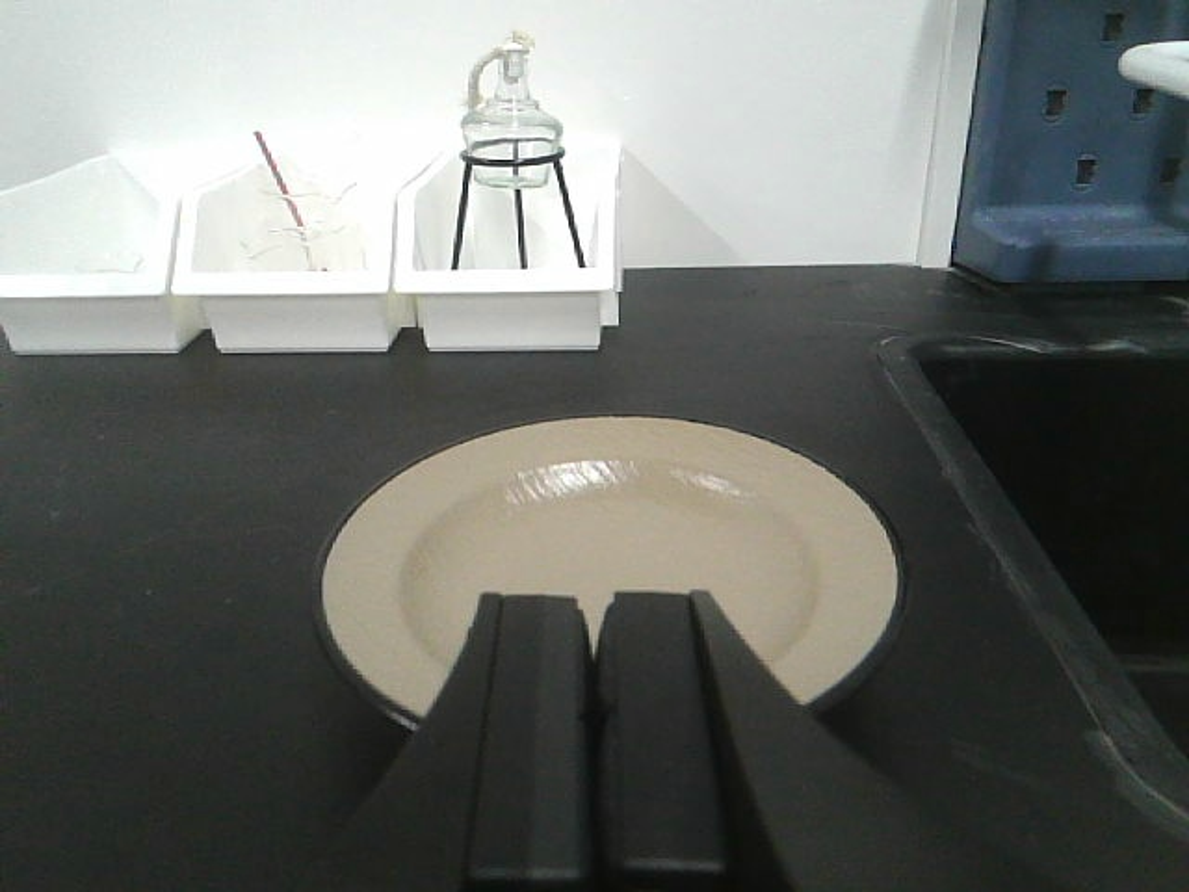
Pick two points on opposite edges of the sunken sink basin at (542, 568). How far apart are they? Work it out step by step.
Physical size: about 21.5 cm
Opposite edges: (322, 580), (892, 549)
Size in pixels = sqrt((892 - 322)^2 + (580 - 549)^2) = 571 px
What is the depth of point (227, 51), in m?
0.79
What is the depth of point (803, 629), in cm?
32.4
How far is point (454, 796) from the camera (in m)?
0.08
